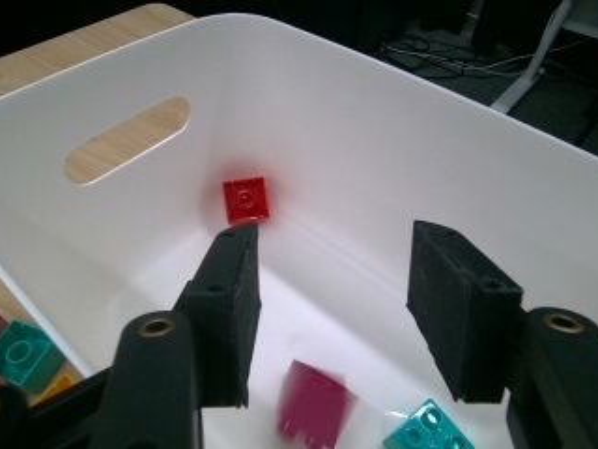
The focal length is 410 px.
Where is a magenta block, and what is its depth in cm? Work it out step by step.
Location: (313, 399)
Edge pixels: (280, 395), (344, 422)
Apparent size = sqrt((344 - 280)^2 + (422 - 395)^2) = 69 px
Real size: about 3.8 cm
Depth = focal length * real size / apparent size = 410 * 3.8 / 69 = 22.6 cm
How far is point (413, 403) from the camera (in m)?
0.239
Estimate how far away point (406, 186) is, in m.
0.238
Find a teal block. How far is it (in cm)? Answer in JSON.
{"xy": [421, 427], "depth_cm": 21.1}
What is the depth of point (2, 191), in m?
0.181
